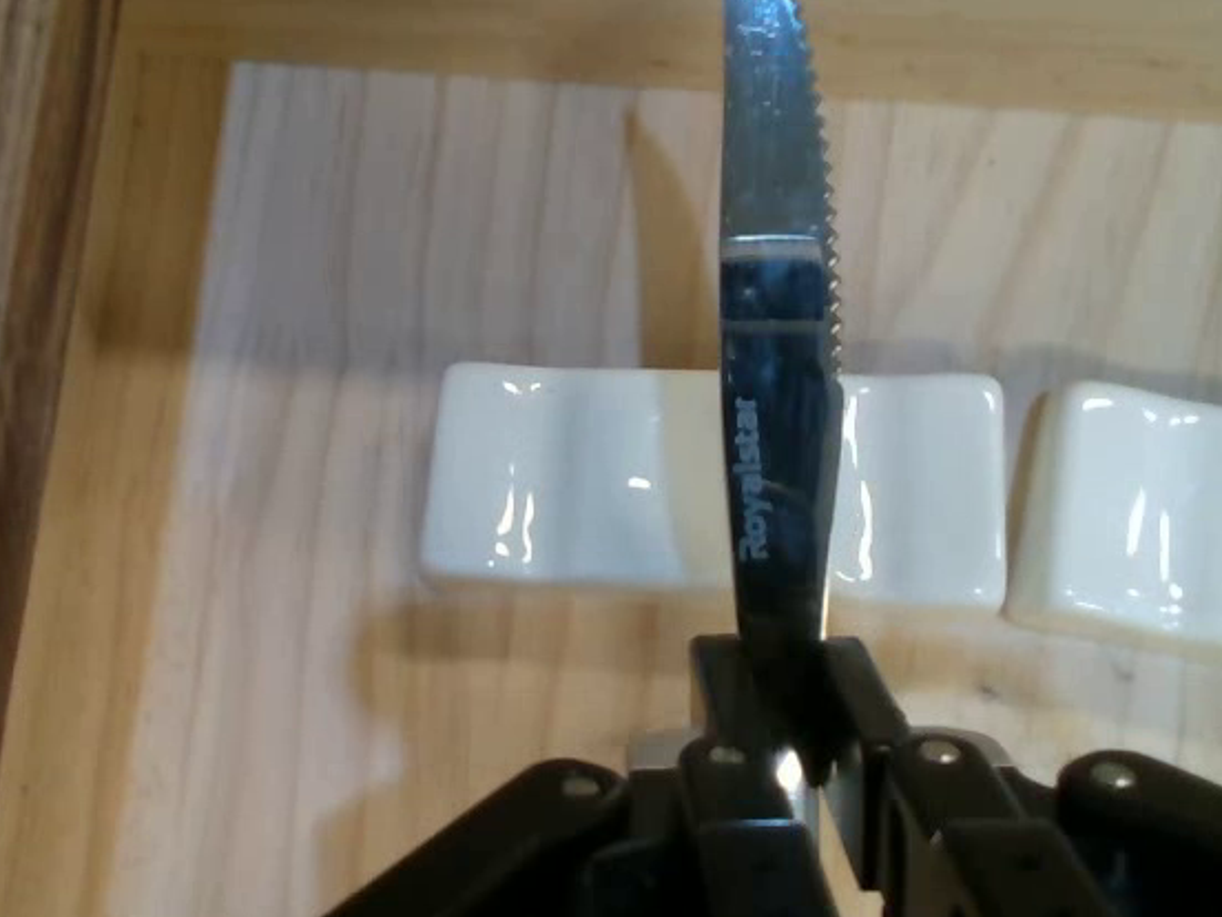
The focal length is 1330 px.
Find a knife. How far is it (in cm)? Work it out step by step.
Position in the image: (778, 242)
Edge pixels: (722, 319), (838, 317)
Apparent span = sqrt((838 - 722)**2 + (319 - 317)**2) = 116 px
True span ~ 1.4 cm
Depth = focal length * true span / apparent span = 1330 * 1.4 / 116 = 16.1 cm
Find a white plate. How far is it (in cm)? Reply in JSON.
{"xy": [576, 479], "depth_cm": 24.8}
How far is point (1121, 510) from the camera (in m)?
0.24
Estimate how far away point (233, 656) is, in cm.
27.4
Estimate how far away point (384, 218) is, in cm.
27.9
